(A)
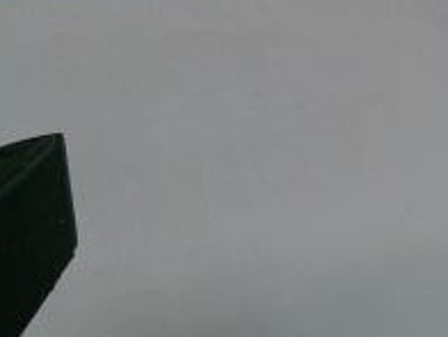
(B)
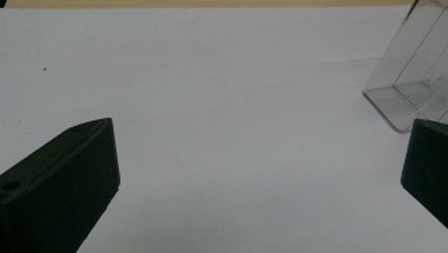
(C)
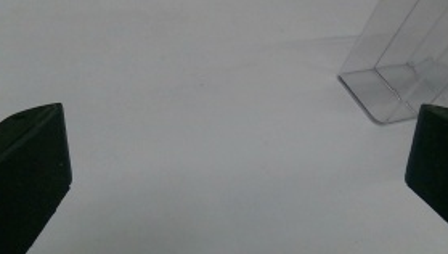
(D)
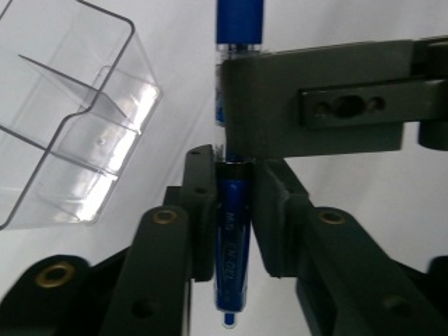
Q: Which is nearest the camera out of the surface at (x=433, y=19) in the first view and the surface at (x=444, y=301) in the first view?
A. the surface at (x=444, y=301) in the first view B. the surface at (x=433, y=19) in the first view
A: A
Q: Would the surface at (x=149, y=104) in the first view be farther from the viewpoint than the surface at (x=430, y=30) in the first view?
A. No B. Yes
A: A
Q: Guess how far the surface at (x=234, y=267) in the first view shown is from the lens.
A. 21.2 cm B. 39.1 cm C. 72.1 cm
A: A
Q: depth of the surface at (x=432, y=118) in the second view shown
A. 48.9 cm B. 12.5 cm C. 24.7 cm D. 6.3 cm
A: C
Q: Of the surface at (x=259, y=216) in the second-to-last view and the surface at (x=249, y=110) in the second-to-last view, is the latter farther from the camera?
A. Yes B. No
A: A
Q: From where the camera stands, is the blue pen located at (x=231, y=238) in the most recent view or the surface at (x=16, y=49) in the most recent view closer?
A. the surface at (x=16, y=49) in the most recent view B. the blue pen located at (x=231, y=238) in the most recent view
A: B
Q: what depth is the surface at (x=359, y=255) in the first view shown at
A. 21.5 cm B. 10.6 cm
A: A
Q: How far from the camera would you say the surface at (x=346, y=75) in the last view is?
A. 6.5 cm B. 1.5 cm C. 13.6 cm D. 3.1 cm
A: A
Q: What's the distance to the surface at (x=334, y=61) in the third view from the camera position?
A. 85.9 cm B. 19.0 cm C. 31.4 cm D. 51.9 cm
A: C
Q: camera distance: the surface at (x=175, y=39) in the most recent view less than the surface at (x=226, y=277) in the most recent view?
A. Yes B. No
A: B
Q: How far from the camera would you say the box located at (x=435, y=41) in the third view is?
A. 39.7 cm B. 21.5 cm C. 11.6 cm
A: B
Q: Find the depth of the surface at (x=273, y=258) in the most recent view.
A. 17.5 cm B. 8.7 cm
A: B
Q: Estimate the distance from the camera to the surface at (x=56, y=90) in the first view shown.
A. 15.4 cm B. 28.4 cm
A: B
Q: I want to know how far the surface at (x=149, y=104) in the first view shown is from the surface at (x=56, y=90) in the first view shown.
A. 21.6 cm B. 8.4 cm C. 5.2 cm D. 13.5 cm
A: C
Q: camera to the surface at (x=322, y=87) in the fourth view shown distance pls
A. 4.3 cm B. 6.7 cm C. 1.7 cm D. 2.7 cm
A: B
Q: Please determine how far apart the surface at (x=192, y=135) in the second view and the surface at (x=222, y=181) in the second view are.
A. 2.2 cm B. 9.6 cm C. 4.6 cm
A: C
